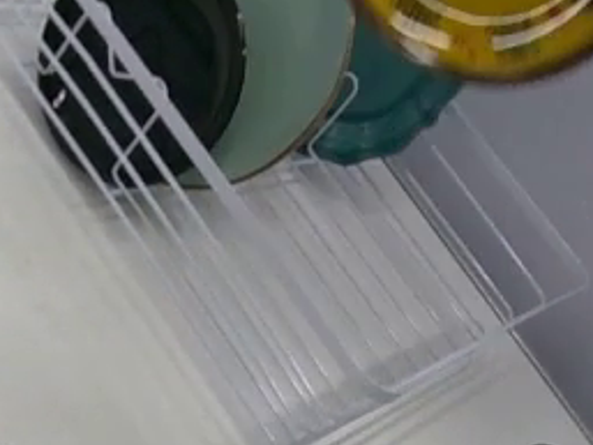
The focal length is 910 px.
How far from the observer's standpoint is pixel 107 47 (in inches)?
22.78

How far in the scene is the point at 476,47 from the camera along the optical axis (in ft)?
1.251

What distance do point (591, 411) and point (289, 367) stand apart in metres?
0.367

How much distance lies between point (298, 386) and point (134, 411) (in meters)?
0.131

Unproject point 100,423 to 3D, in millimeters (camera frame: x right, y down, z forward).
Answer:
(-106, 108, 478)

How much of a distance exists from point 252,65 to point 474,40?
0.714ft

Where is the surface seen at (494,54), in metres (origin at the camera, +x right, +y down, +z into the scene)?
(0.080, -0.067, 0.379)

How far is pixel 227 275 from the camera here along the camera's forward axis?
0.622 m

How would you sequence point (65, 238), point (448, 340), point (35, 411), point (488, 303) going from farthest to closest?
point (488, 303), point (448, 340), point (65, 238), point (35, 411)

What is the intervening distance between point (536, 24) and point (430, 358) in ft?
1.220

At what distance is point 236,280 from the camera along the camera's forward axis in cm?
62.5

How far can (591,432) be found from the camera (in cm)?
82.2

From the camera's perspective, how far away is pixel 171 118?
0.508 metres

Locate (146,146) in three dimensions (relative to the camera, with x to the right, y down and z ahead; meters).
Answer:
(-0.087, -0.042, 0.534)

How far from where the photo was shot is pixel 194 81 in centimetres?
56.1

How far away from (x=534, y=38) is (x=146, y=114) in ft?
0.877

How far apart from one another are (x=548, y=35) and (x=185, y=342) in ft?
0.944

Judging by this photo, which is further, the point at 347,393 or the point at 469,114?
the point at 469,114

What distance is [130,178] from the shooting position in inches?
23.11

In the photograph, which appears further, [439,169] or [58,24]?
[439,169]

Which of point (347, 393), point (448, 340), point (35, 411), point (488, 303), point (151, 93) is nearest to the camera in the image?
point (35, 411)

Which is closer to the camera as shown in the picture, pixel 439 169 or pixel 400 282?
pixel 400 282

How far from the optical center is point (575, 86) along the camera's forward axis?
80.8 cm
